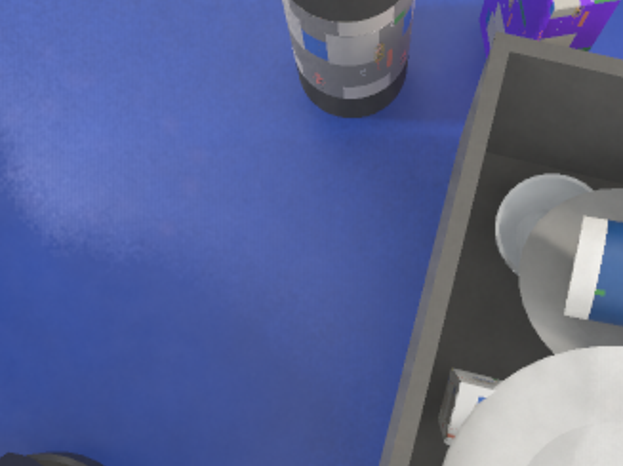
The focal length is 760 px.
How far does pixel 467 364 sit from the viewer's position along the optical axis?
56.8 cm

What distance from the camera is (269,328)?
58.9 cm

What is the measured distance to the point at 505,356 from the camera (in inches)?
22.33

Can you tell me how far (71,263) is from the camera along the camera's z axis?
0.61 metres

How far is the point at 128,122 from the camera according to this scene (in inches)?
24.99

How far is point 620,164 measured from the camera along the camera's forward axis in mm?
555

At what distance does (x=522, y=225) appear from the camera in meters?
0.58
